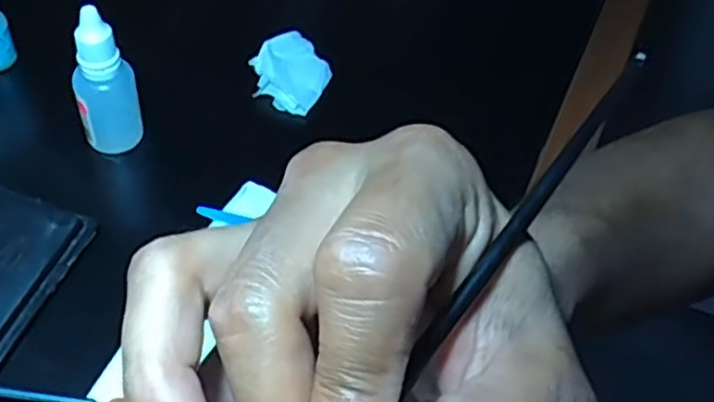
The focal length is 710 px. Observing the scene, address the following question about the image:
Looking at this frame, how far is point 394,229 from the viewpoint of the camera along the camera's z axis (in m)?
0.138

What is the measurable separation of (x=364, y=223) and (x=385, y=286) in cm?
1.3

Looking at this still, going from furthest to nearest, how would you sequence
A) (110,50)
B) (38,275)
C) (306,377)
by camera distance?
1. (110,50)
2. (38,275)
3. (306,377)

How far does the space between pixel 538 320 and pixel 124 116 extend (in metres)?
0.255

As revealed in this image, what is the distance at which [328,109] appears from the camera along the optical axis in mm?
847

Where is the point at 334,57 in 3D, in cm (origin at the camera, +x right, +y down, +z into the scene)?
(-2.7, -15.5, 79.6)

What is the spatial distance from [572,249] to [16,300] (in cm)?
21.9

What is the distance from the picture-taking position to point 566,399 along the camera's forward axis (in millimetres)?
155

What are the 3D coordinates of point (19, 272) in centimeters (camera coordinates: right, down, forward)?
(-14.8, 3.1, 29.4)

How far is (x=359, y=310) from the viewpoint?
0.441ft

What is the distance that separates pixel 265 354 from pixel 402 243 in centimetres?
3.7

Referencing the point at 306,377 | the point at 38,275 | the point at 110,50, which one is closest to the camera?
the point at 306,377

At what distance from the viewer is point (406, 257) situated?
135 mm

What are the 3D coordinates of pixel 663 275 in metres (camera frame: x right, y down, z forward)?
(0.113, 0.029, 0.287)

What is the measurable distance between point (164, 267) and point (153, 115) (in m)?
0.627

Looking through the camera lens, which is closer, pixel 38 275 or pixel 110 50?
pixel 38 275

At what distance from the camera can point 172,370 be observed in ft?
0.460

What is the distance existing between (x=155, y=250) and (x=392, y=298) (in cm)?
5.5

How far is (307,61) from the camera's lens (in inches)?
16.11

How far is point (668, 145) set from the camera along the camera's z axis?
317 millimetres

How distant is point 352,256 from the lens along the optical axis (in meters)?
0.133
